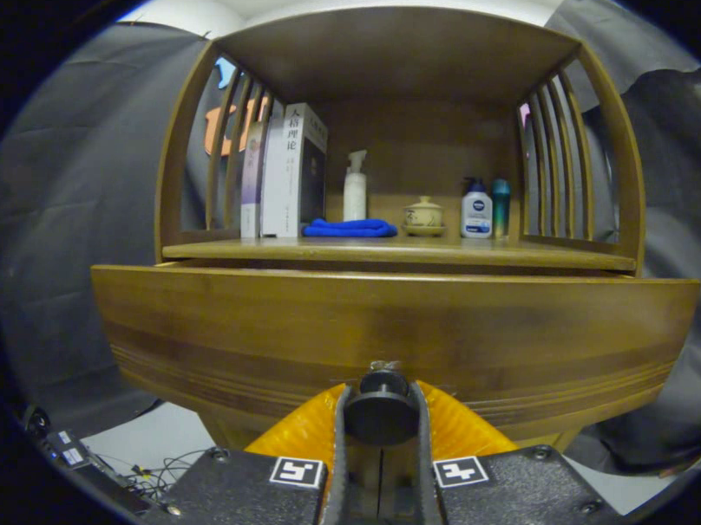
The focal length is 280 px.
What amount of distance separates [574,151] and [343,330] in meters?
0.447

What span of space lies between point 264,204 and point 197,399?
1.177ft

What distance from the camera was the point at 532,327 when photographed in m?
0.121

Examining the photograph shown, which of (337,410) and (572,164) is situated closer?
(337,410)

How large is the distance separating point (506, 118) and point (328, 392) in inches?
26.65

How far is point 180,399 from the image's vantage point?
17.3 centimetres

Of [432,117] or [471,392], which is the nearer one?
[471,392]

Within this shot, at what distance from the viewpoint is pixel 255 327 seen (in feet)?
0.489

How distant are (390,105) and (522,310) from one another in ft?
1.958

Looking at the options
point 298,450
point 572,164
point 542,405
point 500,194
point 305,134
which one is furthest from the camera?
point 500,194

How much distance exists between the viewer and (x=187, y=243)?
32.4 centimetres

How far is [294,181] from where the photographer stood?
1.382 ft

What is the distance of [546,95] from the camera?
1.036 feet

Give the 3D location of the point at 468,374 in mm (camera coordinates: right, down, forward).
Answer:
(63, 70, 130)

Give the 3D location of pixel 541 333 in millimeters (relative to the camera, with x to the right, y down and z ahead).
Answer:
(102, 44, 120)

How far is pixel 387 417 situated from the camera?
3.84 inches

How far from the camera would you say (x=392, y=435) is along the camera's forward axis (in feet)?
0.318

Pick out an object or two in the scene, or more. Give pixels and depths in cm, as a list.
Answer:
- dark round drawer knob (380, 410): 9.8 cm
- countertop (396, 252): 22.5 cm
